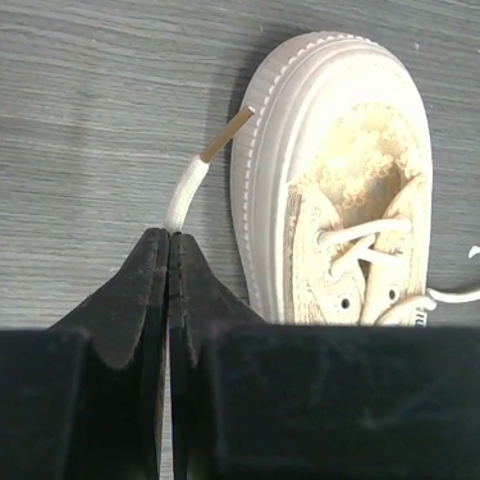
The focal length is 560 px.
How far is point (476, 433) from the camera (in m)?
0.030
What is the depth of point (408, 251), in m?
0.259
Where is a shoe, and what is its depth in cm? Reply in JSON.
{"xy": [332, 150], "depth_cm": 24.5}
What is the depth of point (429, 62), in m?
0.309
